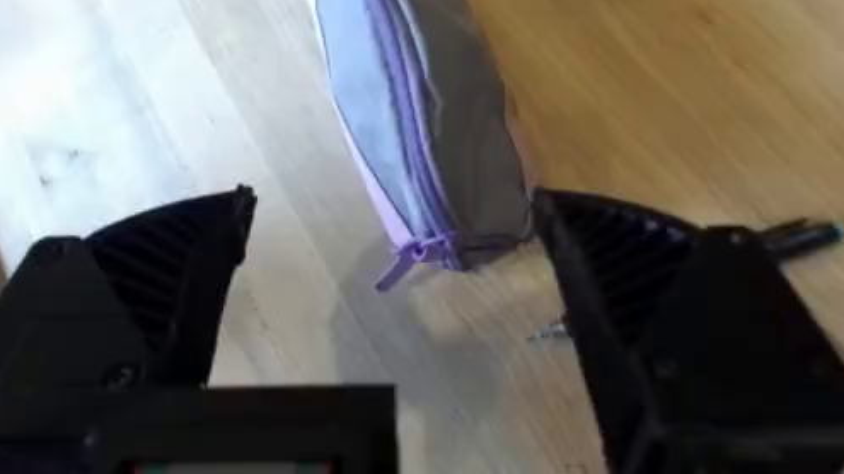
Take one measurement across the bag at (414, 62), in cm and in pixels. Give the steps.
True size ~ 7.4 cm
Endpoints: (330, 83), (486, 46)
Apparent size = sqrt((486 - 330)**2 + (83 - 46)**2) = 160 px
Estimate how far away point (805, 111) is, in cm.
29.8
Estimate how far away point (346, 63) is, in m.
0.280
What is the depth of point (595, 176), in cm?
31.4
